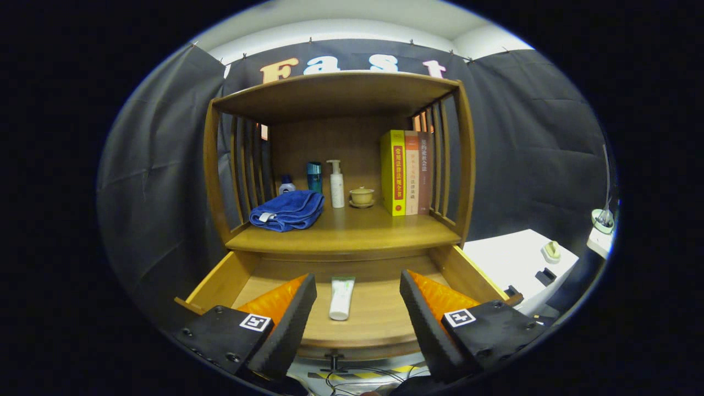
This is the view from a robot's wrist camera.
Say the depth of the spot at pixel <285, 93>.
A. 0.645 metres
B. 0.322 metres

B

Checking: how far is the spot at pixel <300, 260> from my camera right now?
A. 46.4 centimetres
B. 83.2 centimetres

A

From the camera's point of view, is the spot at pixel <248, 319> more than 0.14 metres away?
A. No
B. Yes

A

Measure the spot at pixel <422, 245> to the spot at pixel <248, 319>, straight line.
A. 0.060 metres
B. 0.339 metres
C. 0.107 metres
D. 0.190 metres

B

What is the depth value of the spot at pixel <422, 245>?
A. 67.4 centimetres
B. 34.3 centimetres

B

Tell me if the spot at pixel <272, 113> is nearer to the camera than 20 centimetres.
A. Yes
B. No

B

